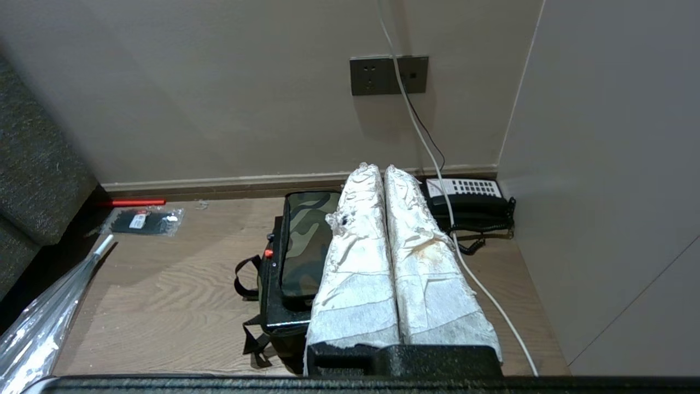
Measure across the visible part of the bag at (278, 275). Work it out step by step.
Real size ≈ 38.6 cm
Endpoints: (258, 366), (297, 192)
Apparent size = √((297 − 258)² + (366 − 192)²) = 178 px
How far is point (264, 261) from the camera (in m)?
0.764
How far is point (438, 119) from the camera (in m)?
0.904
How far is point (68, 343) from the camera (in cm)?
78.8
